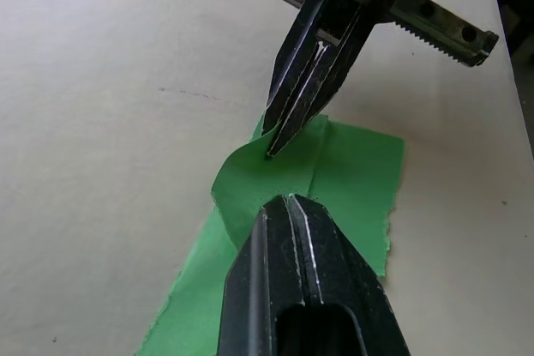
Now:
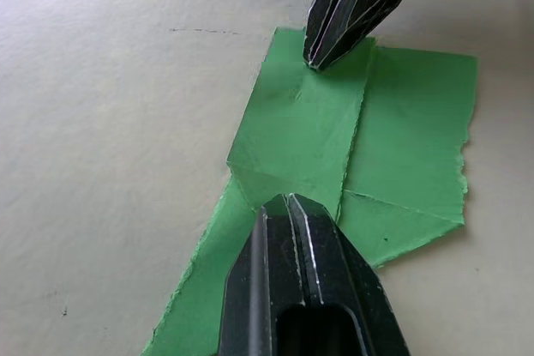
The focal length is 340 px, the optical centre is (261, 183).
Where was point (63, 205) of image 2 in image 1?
[55, 241]
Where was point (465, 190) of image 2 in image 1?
[388, 248]
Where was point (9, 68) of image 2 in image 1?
[7, 108]
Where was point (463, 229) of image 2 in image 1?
[384, 280]
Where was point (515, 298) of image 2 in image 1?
[417, 335]
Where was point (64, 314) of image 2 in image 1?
[54, 341]
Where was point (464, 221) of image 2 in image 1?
[385, 274]
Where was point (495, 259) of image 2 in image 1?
[405, 304]
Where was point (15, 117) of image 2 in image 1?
[11, 156]
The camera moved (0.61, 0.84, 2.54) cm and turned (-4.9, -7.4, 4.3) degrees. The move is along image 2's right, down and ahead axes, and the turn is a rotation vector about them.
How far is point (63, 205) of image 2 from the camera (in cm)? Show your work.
Same point in image 1: (55, 241)
Lens distortion: small
With the camera's turn undone = (55, 241) rotated by (4.9, 7.4, -4.3) degrees = (116, 221)
Parallax in x = 116 − 63 = 53 px
Pixels from centre = 116 − 261 = -145 px
Depth = (focal length × move right − pixels from centre × move ahead) / parallax = (340 × 0.61 − (-145) × 2.54) / 53 = (207.4 − (-368.3)) / 53 = 575.7 / 53 = 10.9 cm
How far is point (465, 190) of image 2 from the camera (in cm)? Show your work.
Same point in image 1: (388, 248)
Lens distortion: small
With the camera's turn undone = (388, 248) rotated by (4.9, 7.4, -4.3) degrees = (443, 209)
Parallax in x = 443 − 465 = -22 px
Pixels from centre = 443 − 261 = 182 px
Depth = (focal length × move right − pixels from centre × move ahead) / parallax = (340 × 0.61 − 182 × 2.54) / (-22) = (207.4 − 462.28) / (-22) = -254.88 / (-22) = 11.6 cm
